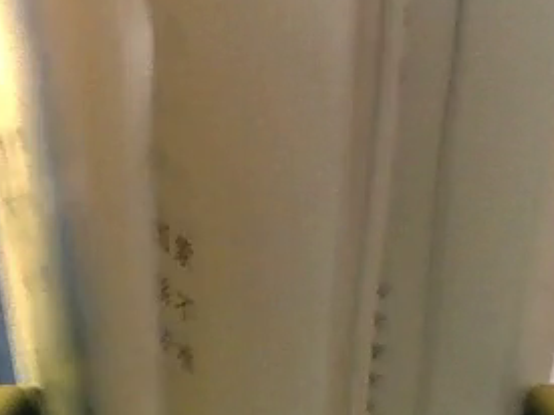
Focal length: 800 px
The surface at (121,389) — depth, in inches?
roughly 3.4 in
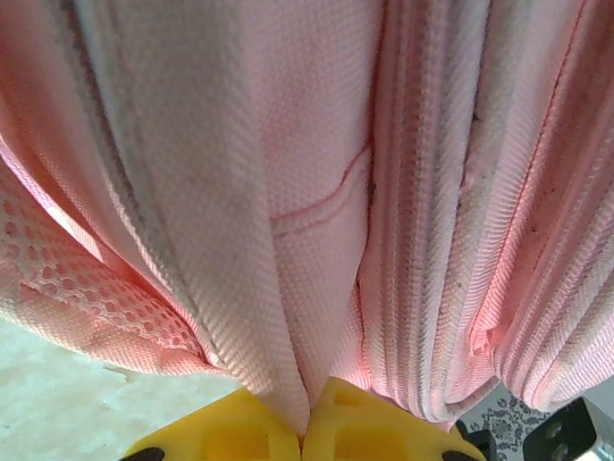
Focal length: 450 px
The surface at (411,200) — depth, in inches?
roughly 3.3 in
